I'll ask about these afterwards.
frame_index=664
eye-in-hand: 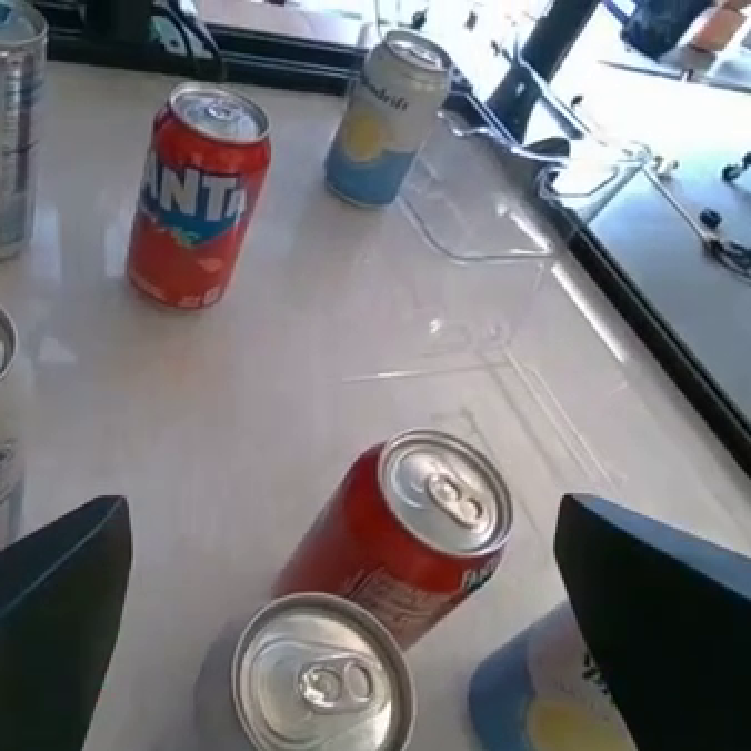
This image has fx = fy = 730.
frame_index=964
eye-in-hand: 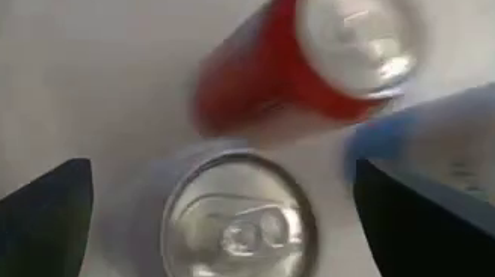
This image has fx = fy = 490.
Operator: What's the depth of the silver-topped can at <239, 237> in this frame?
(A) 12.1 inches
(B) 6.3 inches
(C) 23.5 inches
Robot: (B) 6.3 inches
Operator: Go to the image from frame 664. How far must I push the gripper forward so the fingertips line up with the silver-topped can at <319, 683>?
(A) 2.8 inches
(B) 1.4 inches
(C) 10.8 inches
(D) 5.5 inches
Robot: (A) 2.8 inches
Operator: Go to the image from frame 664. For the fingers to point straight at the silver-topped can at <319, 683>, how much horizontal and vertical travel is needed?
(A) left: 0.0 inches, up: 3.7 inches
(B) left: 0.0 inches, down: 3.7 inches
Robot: (B) left: 0.0 inches, down: 3.7 inches
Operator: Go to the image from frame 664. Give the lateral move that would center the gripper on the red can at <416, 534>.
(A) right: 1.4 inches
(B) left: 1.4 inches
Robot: (A) right: 1.4 inches
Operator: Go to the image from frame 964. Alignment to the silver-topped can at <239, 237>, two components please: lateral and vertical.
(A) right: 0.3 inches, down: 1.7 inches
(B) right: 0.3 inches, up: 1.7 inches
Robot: (A) right: 0.3 inches, down: 1.7 inches
